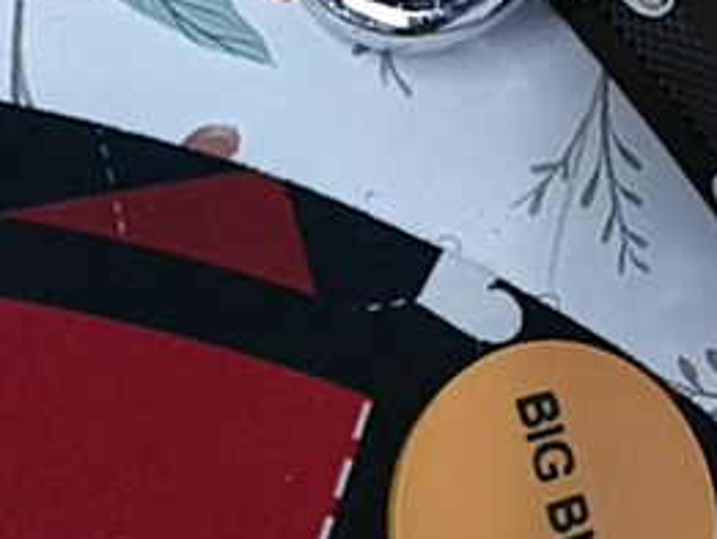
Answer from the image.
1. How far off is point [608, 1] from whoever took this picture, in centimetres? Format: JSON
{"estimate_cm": 14.1}
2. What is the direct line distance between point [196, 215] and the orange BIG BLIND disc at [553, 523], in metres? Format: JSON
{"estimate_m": 0.059}
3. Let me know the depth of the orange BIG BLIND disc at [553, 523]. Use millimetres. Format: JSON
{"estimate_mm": 114}
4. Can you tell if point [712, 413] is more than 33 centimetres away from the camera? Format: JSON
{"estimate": false}
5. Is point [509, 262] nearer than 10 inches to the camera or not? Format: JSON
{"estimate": true}
